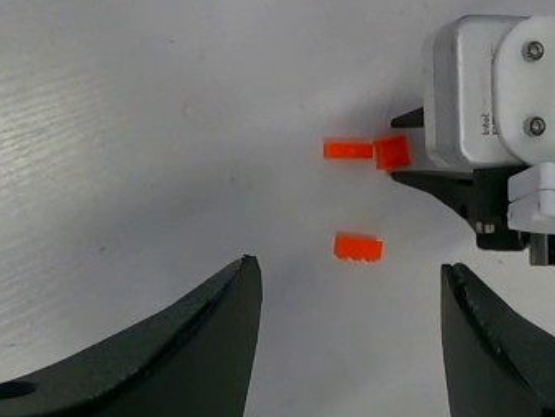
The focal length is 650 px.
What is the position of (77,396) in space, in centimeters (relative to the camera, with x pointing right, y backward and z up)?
(-2.2, -7.6, -2.1)

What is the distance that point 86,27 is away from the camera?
0.973 ft

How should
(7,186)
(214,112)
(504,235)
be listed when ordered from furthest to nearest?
(214,112)
(7,186)
(504,235)

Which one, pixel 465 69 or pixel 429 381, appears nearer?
pixel 465 69

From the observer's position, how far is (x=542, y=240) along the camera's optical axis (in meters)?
0.216

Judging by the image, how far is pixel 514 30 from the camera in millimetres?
164

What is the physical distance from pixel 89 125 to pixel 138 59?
37 millimetres

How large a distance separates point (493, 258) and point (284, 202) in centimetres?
13.1

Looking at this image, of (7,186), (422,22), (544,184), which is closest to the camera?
(544,184)

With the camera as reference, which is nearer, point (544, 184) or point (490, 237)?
point (544, 184)

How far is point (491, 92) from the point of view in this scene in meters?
0.166

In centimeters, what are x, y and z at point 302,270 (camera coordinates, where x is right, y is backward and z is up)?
(1.4, -32.9, -3.1)

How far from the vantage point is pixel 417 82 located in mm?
344

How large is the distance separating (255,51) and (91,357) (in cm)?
24.5

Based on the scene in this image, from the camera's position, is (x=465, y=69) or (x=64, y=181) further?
(x=64, y=181)

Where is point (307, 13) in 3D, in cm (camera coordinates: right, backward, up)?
(1.6, -32.5, 9.9)

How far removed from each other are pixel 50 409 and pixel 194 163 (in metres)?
0.248

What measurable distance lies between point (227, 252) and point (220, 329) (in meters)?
0.204

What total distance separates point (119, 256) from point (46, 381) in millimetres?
224

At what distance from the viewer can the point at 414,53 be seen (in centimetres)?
34.3

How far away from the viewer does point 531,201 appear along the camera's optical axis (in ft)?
0.517

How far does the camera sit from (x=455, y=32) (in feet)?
0.545

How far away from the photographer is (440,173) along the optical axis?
0.942 ft
